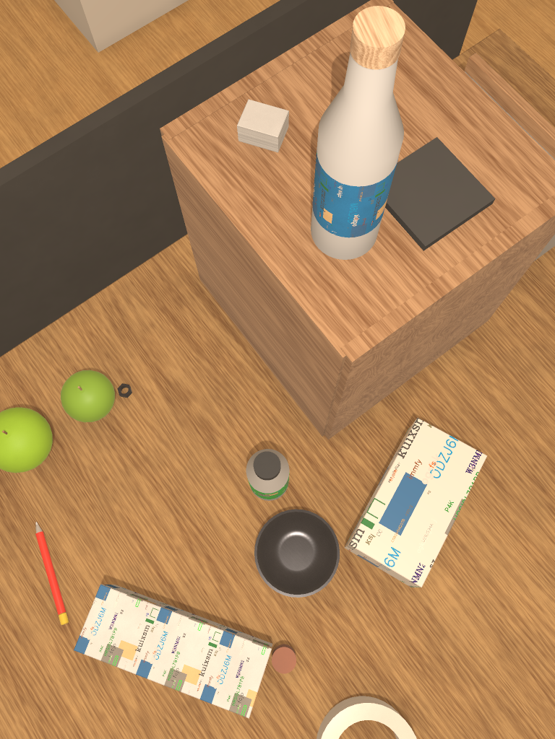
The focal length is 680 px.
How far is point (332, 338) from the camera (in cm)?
57.5
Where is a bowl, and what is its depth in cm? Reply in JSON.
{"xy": [297, 553], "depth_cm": 82.2}
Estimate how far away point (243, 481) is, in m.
0.853
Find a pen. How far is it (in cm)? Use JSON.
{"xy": [51, 576], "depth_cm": 81.1}
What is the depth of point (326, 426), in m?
0.823
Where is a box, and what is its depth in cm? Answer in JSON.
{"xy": [416, 503], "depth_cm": 77.8}
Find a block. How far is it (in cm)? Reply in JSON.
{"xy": [263, 125], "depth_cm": 61.3}
